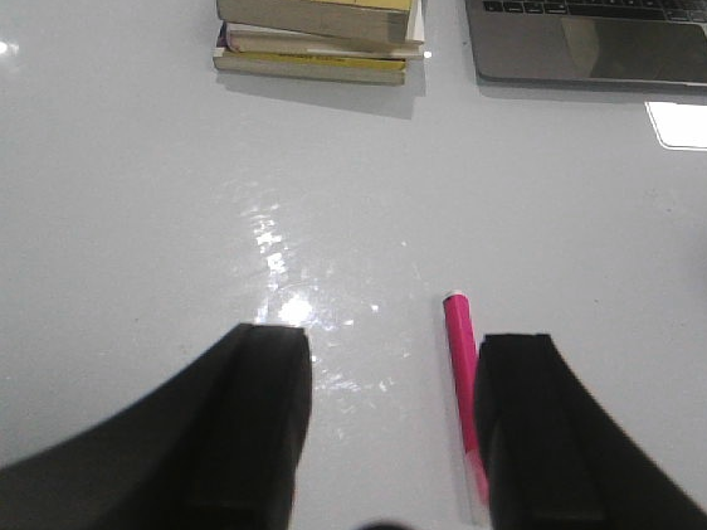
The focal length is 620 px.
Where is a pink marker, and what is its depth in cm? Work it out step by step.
Position in the image: (461, 378)
Endpoints: (455, 294), (484, 506)
Span in pixels = sqrt((484 - 455)^2 + (506 - 294)^2) = 214 px
Actual span ≈ 11.7 cm
Distance = focal length * actual span / span in pixels = 620 * 11.7 / 214 = 33.9 cm
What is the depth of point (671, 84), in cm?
53.1
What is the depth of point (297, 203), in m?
0.425
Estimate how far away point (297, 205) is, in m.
0.423
